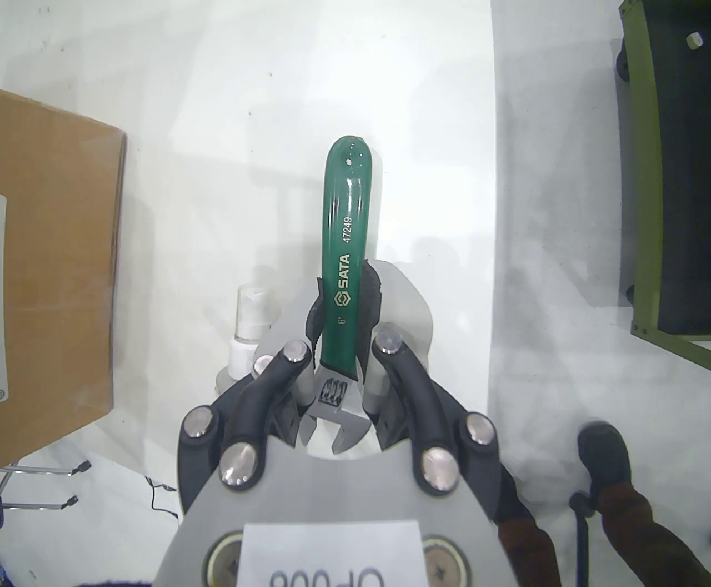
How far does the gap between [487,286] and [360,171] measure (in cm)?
7.5

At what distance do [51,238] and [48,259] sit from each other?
1.3 cm

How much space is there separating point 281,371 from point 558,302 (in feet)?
2.521

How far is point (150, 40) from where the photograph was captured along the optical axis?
16.2 centimetres

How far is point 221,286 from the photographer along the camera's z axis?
0.552 feet

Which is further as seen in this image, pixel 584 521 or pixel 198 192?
pixel 584 521

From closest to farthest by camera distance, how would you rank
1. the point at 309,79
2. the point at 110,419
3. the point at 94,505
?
1. the point at 309,79
2. the point at 110,419
3. the point at 94,505

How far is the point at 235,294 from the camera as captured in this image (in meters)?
0.166

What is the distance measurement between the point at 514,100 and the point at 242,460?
0.837 meters

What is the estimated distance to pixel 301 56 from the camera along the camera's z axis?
13.2 cm

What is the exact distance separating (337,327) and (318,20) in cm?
15.3

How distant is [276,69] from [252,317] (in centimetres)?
13.8

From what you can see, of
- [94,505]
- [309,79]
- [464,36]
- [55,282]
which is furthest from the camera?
[94,505]

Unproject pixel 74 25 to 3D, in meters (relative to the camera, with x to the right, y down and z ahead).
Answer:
(-0.223, -0.216, 0.187)

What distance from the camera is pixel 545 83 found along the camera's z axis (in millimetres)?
568

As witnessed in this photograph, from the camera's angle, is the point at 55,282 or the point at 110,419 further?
the point at 110,419

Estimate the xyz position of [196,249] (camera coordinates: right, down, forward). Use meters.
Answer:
(-0.095, -0.023, 0.171)

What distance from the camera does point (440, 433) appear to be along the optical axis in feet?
0.204

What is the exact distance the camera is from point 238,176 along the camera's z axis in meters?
0.154

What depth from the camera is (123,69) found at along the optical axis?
173 mm

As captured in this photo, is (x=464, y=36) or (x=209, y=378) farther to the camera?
(x=209, y=378)

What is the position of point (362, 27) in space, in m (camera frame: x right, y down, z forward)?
(0.009, -0.123, 0.120)

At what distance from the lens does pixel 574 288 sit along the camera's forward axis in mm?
608
